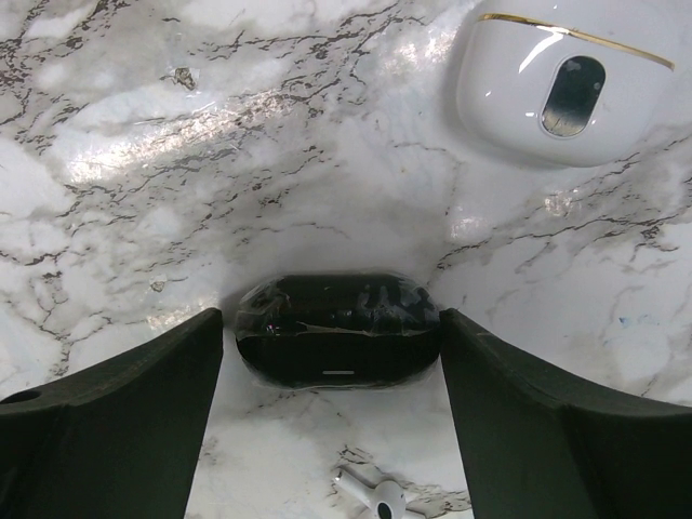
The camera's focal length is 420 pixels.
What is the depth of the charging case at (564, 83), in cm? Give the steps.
Physical size ≈ 5.3 cm
Endpoints: (458, 83), (668, 83)
Size in pixels = 668 - 458 = 210 px
Distance = focal length · physical size / size in pixels = 420 · 5.3 / 210 = 10.6 cm
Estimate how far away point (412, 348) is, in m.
0.13
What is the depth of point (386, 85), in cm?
12.8
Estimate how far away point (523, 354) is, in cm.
10.1
